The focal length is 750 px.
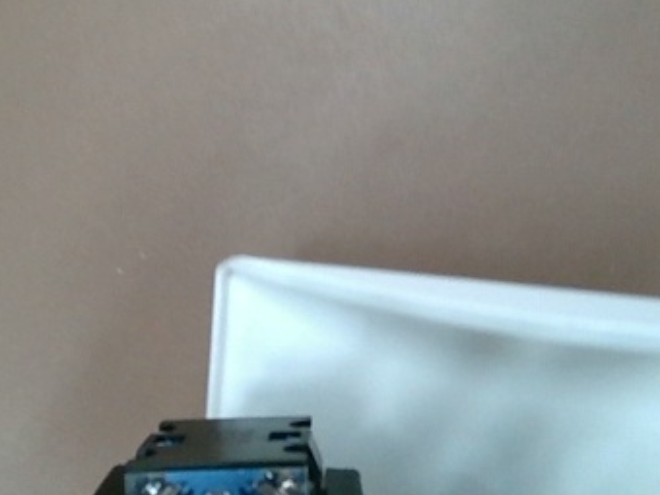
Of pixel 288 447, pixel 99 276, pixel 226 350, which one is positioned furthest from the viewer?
pixel 99 276

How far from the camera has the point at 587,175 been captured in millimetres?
285

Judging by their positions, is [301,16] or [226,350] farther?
[301,16]

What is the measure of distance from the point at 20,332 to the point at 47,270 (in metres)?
0.030

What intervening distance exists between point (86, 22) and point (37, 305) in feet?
0.384

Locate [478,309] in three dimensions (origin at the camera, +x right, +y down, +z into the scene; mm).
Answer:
(46, 19, 237)

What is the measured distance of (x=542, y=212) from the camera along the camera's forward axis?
0.288m

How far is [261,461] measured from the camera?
12.9 centimetres

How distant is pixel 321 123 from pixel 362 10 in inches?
1.75

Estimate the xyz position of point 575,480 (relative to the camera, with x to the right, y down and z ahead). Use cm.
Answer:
(8.0, 7.6, 25.1)

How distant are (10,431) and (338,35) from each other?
21.4 centimetres

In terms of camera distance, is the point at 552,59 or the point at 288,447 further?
the point at 552,59

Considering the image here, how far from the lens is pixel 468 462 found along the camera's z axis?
0.252 m

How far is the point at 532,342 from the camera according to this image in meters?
0.245

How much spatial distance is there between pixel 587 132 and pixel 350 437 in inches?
5.57

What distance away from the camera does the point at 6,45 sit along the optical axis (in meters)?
0.292

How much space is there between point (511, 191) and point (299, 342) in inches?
4.05

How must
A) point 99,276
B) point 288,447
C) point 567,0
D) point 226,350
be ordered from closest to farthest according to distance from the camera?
point 288,447, point 226,350, point 567,0, point 99,276

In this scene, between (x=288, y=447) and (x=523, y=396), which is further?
(x=523, y=396)

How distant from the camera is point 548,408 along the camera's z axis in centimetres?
24.8

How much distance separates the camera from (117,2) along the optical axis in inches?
11.31

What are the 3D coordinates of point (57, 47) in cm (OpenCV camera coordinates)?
(-10.8, -7.9, 29.1)

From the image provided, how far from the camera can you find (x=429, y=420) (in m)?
0.251
